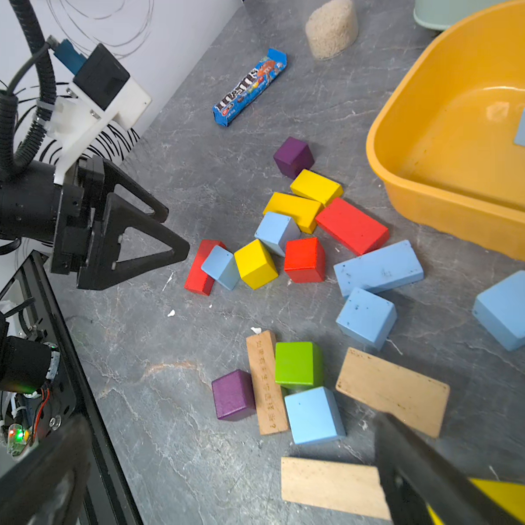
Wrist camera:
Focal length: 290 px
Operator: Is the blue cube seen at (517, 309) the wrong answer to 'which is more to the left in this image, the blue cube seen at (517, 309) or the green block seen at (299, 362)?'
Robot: yes
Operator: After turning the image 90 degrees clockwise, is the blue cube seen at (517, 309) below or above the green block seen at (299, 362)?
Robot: below
